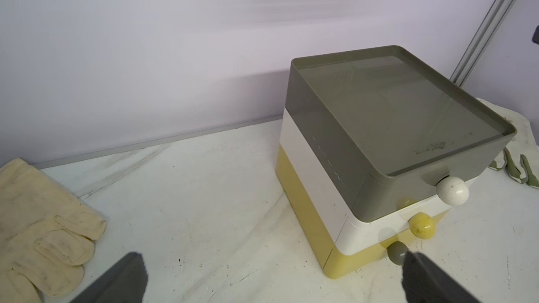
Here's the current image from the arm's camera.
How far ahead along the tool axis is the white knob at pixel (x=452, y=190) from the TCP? 14.7 cm
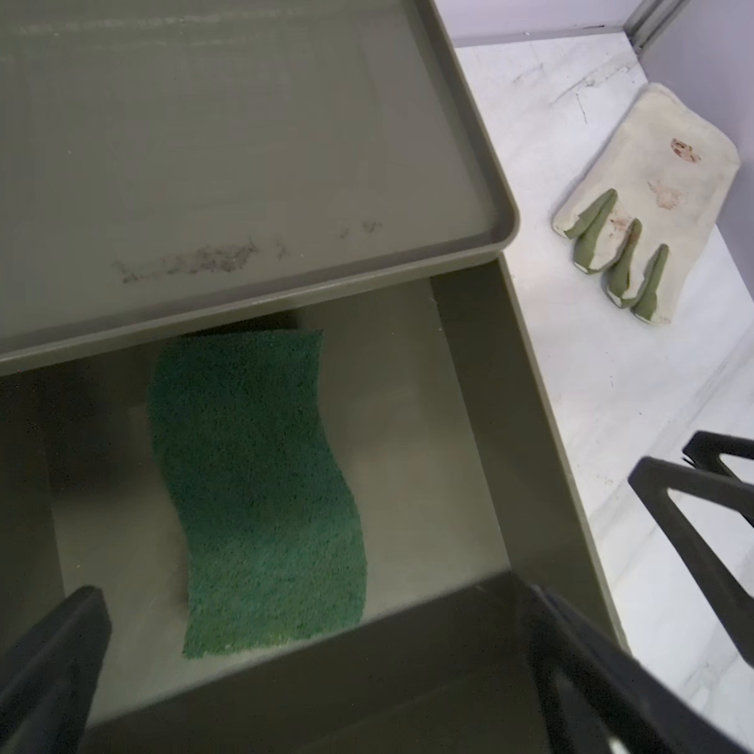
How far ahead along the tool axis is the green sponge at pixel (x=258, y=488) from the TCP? 6.4 cm
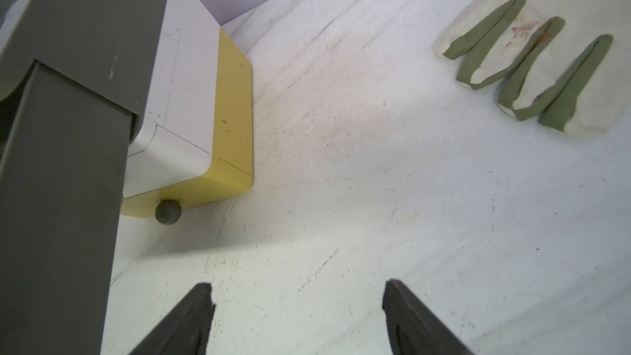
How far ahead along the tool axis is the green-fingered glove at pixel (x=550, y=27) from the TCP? 17.2 cm
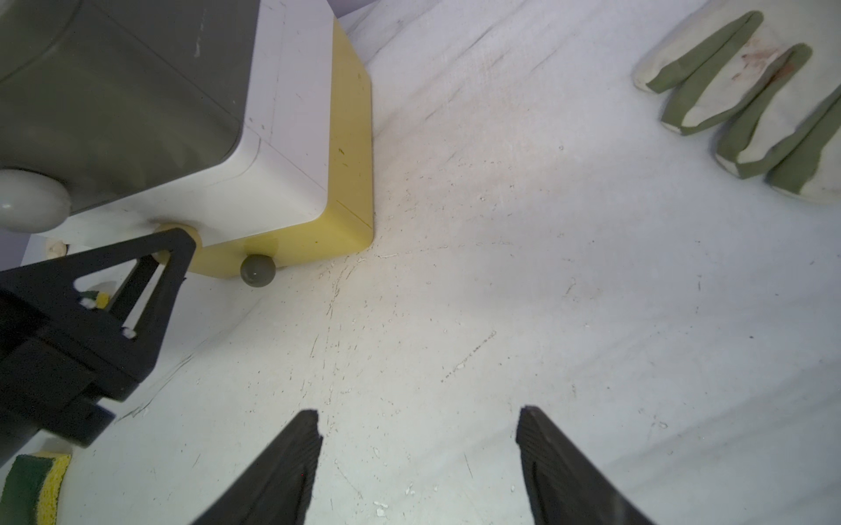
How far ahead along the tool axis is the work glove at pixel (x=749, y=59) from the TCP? 18.0 cm
